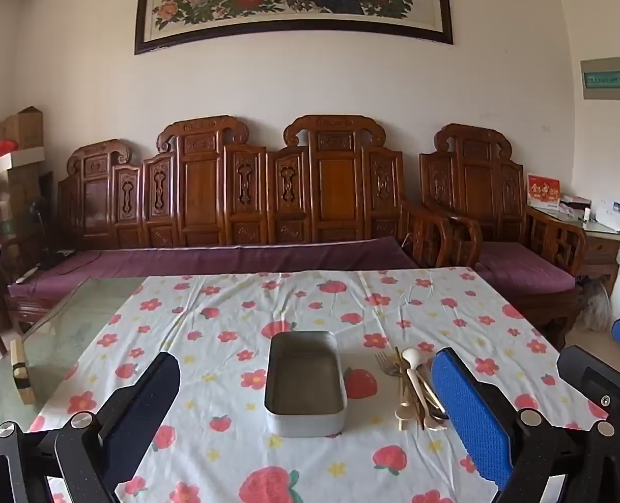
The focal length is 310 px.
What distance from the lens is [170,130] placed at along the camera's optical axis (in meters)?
1.498

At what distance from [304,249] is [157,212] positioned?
0.839 m

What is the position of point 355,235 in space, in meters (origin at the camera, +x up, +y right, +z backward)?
(0.081, 0.230, -1.590)

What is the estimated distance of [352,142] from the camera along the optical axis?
1.534 m

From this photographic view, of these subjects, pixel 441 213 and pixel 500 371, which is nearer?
pixel 500 371

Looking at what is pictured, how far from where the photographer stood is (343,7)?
1.308 m

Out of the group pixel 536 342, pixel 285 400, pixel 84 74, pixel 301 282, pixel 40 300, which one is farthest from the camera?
pixel 84 74

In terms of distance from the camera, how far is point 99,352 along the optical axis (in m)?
0.566

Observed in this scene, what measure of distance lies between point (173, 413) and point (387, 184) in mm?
1430

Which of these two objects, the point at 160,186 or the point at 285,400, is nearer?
the point at 285,400

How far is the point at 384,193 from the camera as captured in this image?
156.7 cm

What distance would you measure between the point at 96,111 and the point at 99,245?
33.24 inches

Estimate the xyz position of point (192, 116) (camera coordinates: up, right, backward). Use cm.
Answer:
(74.5, -64.0, -151.8)

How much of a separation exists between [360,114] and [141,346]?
1.464 m

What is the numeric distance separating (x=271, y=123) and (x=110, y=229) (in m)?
1.104

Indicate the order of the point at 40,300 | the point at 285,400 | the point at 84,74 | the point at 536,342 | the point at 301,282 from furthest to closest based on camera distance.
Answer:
the point at 84,74 → the point at 40,300 → the point at 301,282 → the point at 536,342 → the point at 285,400

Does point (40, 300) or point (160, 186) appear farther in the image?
point (160, 186)

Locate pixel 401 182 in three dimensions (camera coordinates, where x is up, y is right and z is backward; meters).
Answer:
(0.361, 0.476, -1.561)

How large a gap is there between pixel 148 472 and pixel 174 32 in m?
1.923

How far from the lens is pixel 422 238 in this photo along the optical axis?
1254 millimetres

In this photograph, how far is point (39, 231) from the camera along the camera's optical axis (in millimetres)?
1309

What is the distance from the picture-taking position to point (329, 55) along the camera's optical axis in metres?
1.426

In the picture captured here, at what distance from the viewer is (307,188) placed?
156.3 cm
